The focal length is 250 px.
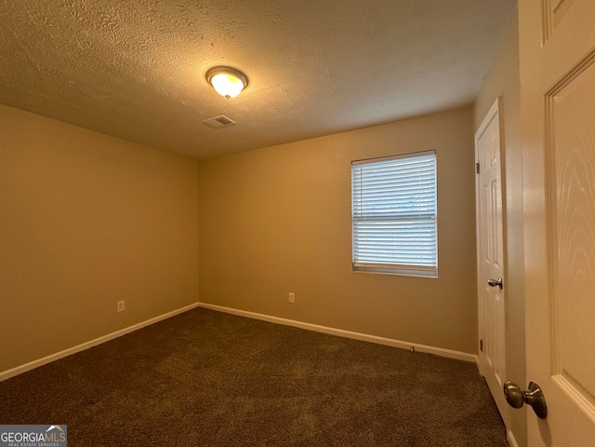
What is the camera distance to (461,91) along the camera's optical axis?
81.8 inches

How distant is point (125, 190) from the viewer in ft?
10.2

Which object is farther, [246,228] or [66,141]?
[246,228]

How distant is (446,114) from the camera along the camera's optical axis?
7.95 ft

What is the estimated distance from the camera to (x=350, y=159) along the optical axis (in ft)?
9.51

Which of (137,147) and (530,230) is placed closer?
(530,230)

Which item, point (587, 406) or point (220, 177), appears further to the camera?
point (220, 177)

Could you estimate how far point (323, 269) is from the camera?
121 inches

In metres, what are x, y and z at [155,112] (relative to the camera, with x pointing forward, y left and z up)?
(2.39, 1.37, 1.07)

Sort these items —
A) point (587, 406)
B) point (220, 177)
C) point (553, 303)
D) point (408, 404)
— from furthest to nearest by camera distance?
point (220, 177), point (408, 404), point (553, 303), point (587, 406)

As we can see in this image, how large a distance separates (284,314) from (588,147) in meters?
3.28

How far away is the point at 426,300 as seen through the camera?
99.3 inches

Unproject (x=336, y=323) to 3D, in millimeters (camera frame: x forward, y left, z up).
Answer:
(2988, -466, -1208)

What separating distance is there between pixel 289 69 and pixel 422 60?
92 centimetres

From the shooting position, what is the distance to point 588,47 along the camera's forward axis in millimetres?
426

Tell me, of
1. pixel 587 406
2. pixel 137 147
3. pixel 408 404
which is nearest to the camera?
pixel 587 406

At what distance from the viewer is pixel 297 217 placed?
10.6 feet

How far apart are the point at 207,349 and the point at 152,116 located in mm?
2475

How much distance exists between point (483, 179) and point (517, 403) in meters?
1.87

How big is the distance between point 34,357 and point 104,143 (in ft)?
7.45

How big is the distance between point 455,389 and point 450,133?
7.36 ft

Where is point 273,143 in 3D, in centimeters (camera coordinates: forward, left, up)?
(334, 32, 108)

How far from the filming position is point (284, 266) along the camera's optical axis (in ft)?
11.0
